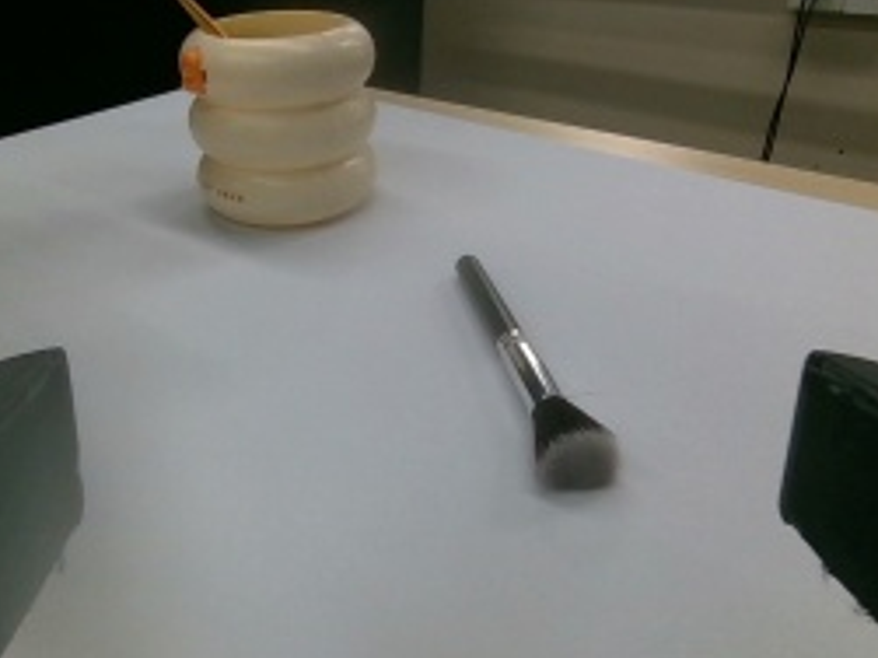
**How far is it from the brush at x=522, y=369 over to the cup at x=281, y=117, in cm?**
It comes to 18.8 cm.

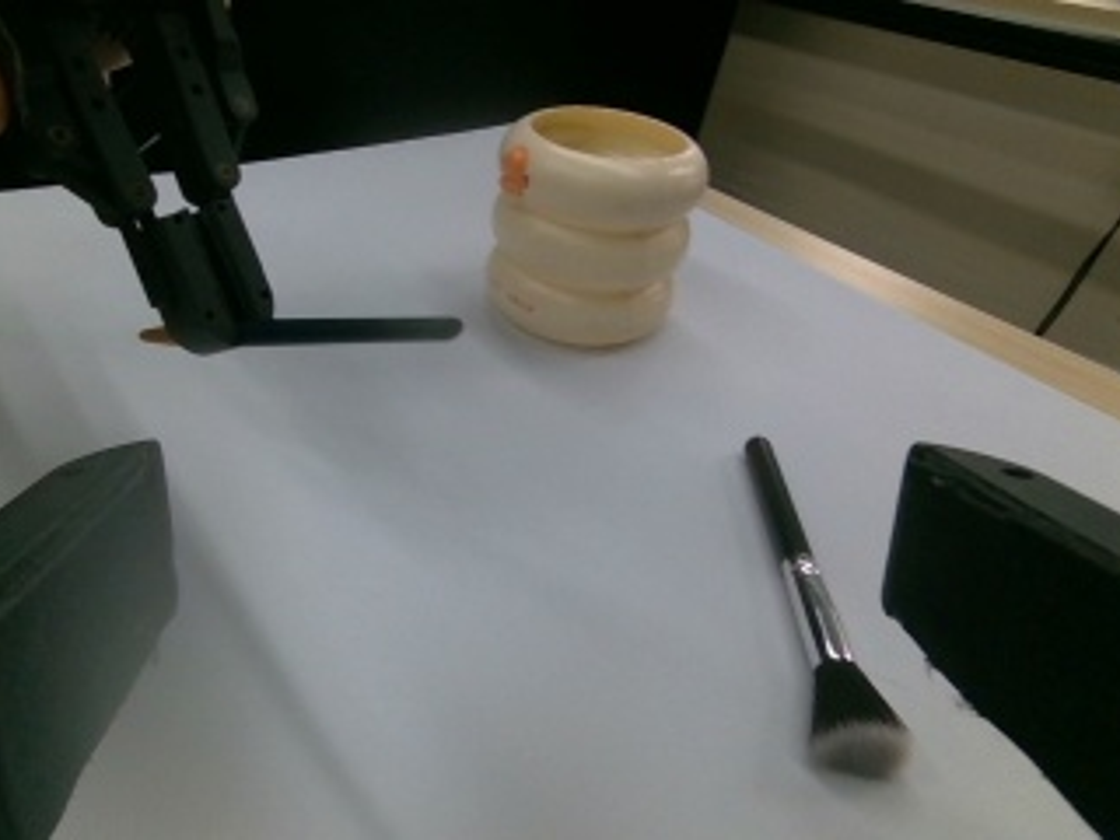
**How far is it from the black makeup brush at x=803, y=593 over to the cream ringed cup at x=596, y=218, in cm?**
It comes to 18.4 cm.

